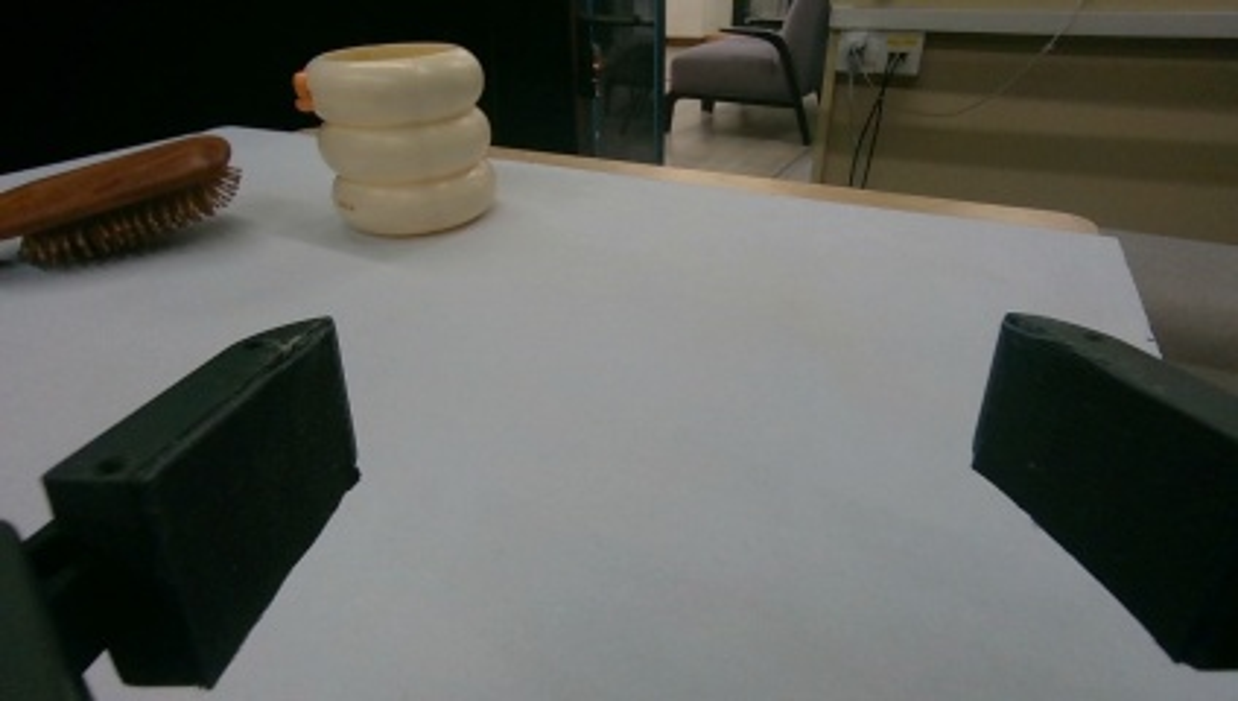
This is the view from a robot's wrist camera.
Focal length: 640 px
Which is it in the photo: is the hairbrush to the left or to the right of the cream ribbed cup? left
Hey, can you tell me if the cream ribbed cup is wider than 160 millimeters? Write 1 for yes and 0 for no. 0
